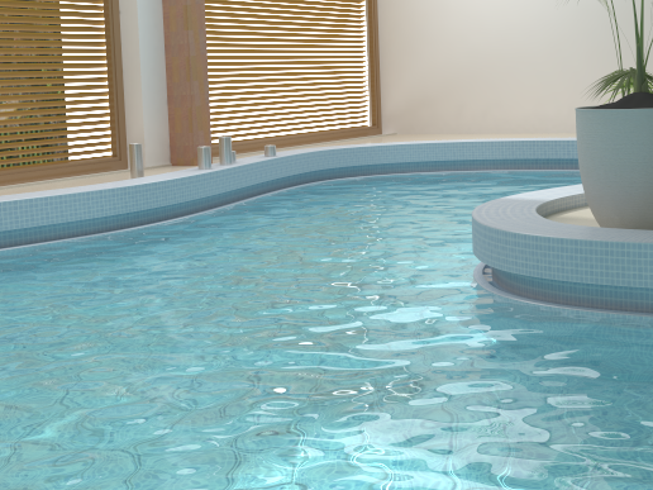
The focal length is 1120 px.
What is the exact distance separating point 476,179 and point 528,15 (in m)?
3.87

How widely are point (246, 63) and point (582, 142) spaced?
8.19m

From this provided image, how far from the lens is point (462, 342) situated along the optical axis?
462cm

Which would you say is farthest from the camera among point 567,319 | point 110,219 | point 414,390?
point 110,219

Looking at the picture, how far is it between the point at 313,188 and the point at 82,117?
7.63 ft

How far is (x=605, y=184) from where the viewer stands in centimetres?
545

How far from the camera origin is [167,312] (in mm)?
5516

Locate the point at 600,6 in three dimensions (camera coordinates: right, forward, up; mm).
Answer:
(3458, 13840, 3002)

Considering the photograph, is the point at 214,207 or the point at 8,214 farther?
the point at 214,207

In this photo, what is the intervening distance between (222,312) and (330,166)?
6507 millimetres

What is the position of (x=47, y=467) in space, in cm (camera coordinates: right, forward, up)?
(-81, 338, -65)

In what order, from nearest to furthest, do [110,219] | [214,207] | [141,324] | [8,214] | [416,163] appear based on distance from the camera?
[141,324], [8,214], [110,219], [214,207], [416,163]

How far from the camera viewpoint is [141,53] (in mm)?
10903

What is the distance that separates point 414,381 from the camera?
161 inches

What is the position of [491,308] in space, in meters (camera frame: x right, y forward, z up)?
(0.78, 5.25, -0.30)

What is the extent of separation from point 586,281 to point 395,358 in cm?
114

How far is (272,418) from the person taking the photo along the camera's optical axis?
374cm

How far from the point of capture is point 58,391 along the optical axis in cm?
420

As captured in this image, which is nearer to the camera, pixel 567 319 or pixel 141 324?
pixel 567 319

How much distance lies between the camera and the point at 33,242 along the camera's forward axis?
8078 millimetres

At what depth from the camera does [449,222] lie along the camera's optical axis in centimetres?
828

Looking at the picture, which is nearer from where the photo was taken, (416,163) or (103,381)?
(103,381)

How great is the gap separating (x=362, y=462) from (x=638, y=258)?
2.13 meters
